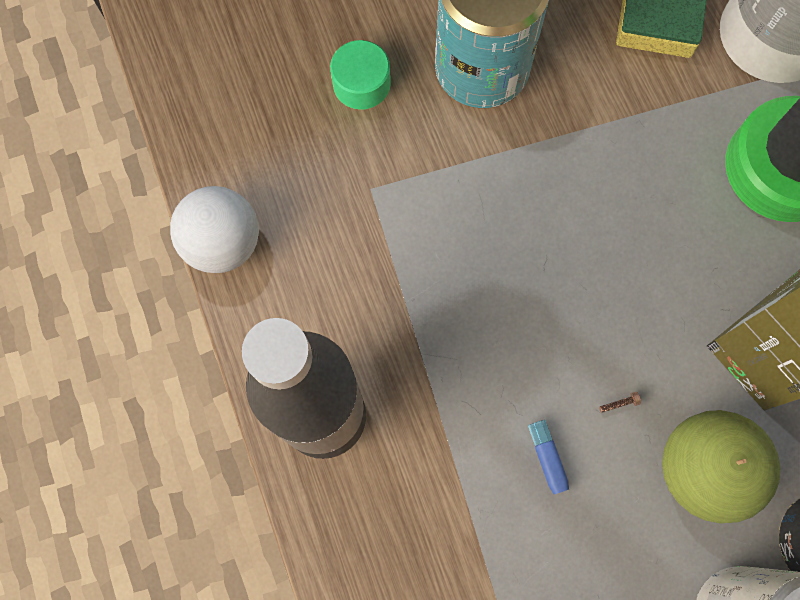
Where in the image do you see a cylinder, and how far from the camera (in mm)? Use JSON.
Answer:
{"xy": [360, 74], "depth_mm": 654}

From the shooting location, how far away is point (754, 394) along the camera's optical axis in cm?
60.7

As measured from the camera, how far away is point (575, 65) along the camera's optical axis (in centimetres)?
68.5

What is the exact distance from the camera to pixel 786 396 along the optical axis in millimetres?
568

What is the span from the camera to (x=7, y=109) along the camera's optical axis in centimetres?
138.9

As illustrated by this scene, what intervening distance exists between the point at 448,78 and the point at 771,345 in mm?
295

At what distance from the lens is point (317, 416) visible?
18.15 inches

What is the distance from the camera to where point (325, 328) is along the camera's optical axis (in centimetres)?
63.3

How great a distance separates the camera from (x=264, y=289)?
2.104ft

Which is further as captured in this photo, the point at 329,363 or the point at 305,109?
the point at 305,109

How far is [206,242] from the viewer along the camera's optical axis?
1.943 ft

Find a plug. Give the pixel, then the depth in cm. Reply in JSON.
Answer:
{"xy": [549, 457], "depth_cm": 59.4}

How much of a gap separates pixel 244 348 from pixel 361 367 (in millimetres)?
237

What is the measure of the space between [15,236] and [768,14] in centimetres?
111.4

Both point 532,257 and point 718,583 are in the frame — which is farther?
point 532,257

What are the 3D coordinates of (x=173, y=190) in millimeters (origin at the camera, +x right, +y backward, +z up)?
(-171, -662, 83)

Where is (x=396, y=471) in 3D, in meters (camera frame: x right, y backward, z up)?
(-0.002, -0.607, -0.119)

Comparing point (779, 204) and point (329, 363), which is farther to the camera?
point (779, 204)

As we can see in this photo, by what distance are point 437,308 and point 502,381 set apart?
7.0 cm
